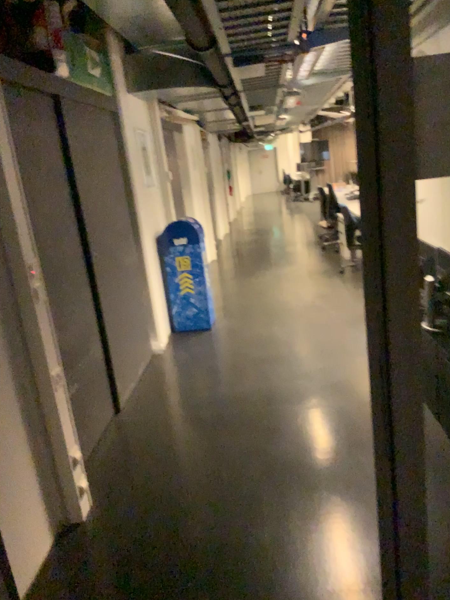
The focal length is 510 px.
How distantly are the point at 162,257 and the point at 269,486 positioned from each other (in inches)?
112

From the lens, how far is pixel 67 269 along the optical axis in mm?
2853

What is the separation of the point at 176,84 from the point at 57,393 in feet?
10.3

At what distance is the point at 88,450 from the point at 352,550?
1.52 meters

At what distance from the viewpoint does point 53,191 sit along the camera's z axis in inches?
107

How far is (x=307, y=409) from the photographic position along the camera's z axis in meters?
3.13

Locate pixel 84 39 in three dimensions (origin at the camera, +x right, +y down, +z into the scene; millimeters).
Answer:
(-917, -1694, 3274)

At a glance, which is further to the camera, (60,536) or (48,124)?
(48,124)

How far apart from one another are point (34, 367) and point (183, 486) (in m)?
0.96

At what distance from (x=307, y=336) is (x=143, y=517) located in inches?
92.1

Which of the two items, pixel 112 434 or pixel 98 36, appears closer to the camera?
pixel 112 434

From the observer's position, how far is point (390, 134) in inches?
34.7

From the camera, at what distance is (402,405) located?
101cm

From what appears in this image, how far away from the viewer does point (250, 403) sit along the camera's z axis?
3.33 metres

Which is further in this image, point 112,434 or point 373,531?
point 112,434

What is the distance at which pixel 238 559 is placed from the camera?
203 cm

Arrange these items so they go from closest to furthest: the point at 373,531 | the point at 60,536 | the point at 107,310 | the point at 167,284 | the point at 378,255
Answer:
1. the point at 378,255
2. the point at 373,531
3. the point at 60,536
4. the point at 107,310
5. the point at 167,284

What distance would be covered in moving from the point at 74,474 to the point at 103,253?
4.93 ft

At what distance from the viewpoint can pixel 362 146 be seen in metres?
0.92

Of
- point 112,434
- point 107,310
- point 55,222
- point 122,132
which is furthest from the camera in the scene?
point 122,132

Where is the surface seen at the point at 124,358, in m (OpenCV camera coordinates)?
(-0.71, 0.41, 3.57)

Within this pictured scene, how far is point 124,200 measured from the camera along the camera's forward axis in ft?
12.9

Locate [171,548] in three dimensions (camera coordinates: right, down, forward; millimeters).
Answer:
(-222, 1035, 2139)
